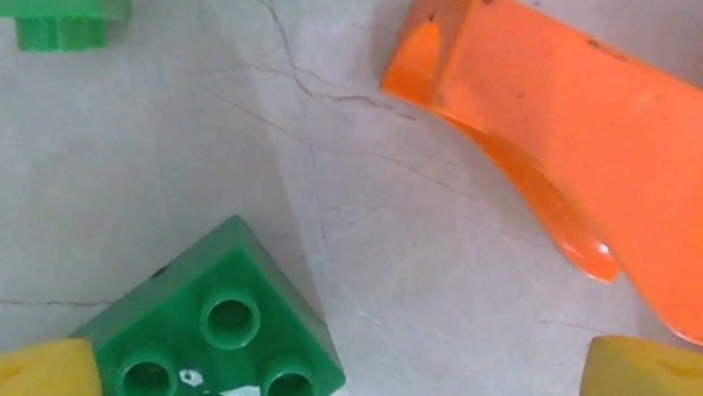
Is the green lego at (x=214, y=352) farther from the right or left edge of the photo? right
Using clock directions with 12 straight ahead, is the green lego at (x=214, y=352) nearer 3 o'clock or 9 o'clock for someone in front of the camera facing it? 3 o'clock
